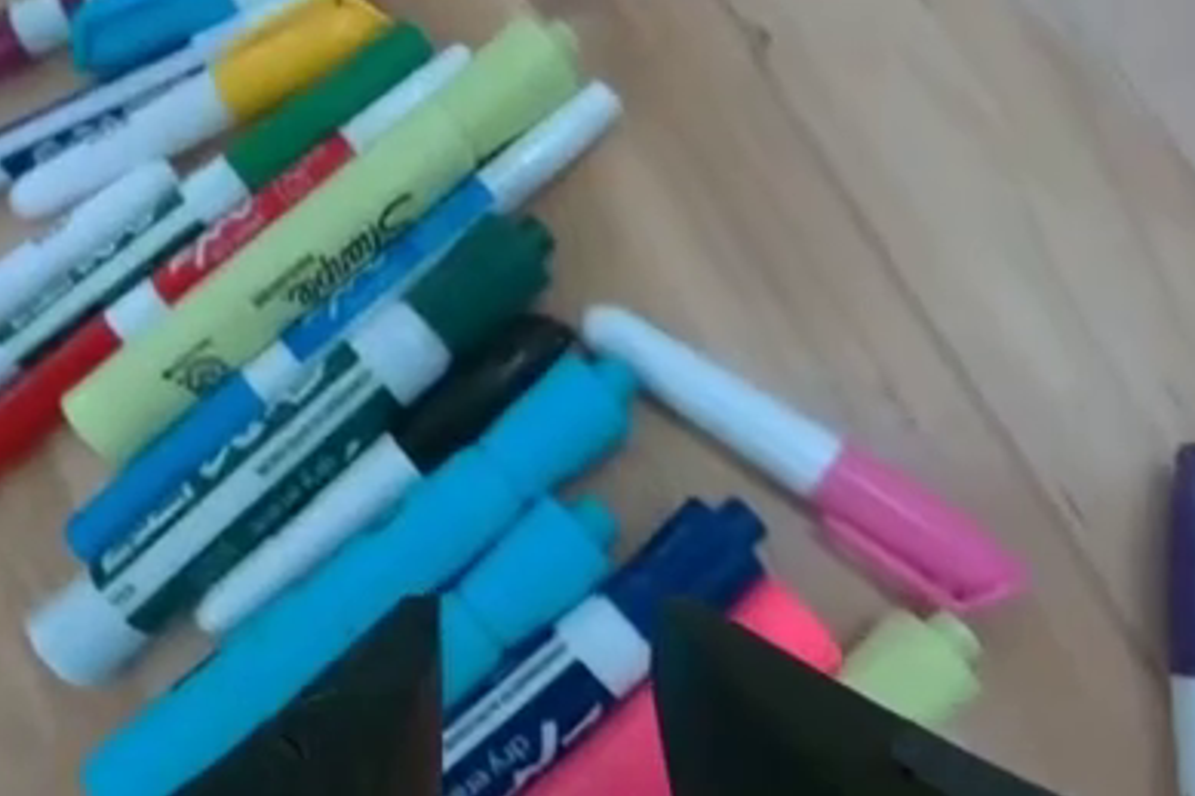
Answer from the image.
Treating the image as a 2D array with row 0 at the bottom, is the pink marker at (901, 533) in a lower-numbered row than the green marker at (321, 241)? yes
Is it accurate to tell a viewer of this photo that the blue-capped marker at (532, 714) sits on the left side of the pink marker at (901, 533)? yes
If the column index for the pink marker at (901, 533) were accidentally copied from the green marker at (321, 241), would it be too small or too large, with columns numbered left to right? too small
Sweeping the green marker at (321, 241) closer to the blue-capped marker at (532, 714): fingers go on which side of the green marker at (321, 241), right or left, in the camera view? left
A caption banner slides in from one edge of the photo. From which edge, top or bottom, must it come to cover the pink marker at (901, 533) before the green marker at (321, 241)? bottom
